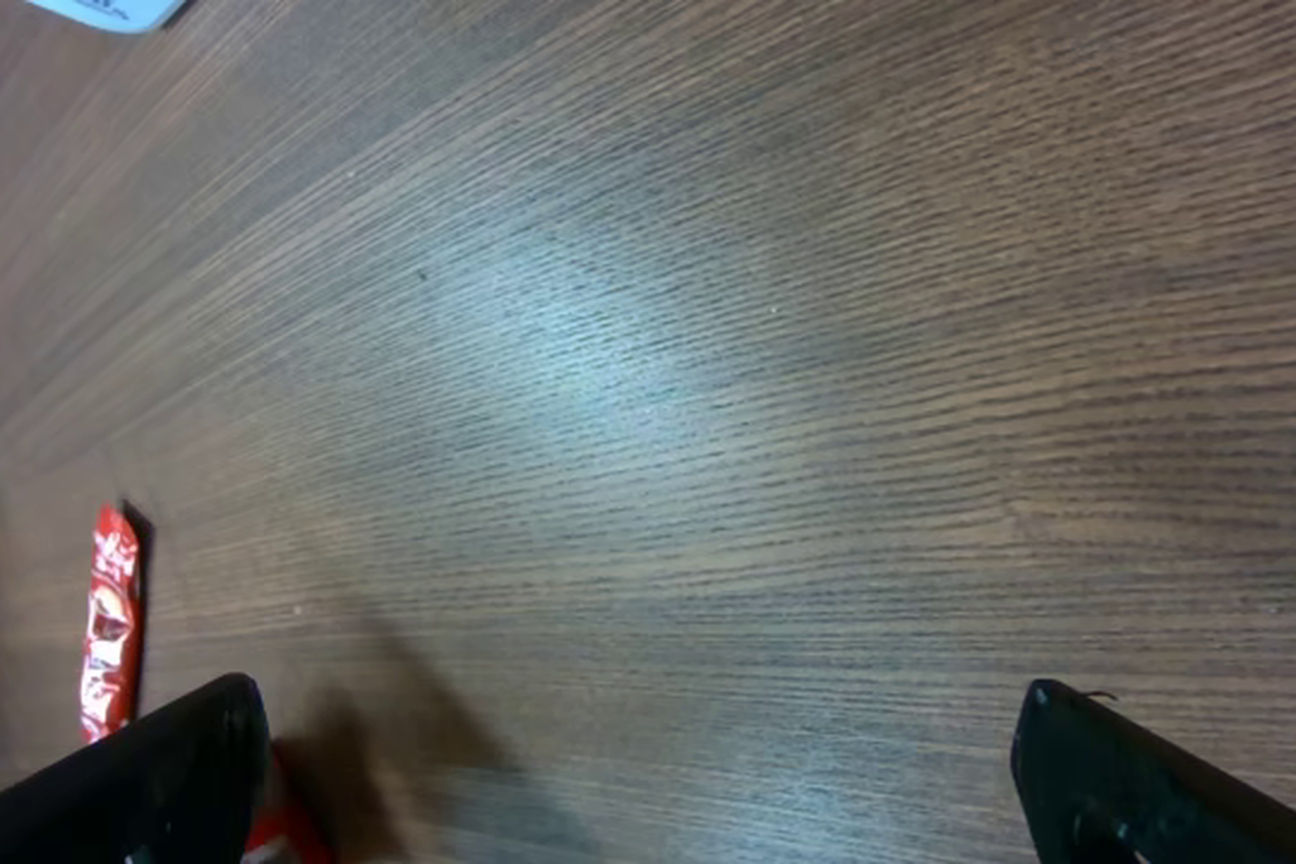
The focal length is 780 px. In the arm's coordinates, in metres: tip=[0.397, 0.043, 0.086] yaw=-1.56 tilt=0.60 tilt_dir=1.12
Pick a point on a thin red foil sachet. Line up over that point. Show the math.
Thin red foil sachet: at (111, 639)
Where the gripper would land: (865, 521)
Error right in the picture ~ -0.374 m
Error up in the picture ~ -0.122 m
Picture right, in the arm's axes = (cos(yaw), sin(yaw)) = (cos(-1.56), sin(-1.56)) = (0.011, -1.000)
Picture up, in the arm's axes = (-sin(yaw), cos(yaw)) = (1.000, 0.011)
Move = error right * picture right + error up * picture up = -0.374 * (0.011, -1.000) + (-0.122) * (1.000, 0.011) = (-0.126, 0.373) m
Goal = tip + move = (0.397, 0.043) + (-0.126, 0.373) = (0.271, 0.416) m
Length of the move = sqrt((-0.126)**2 + 0.373**2) = 0.394 m
Lined up to begin with (within 0.02 m)? 0.394 >= 0.02, so no
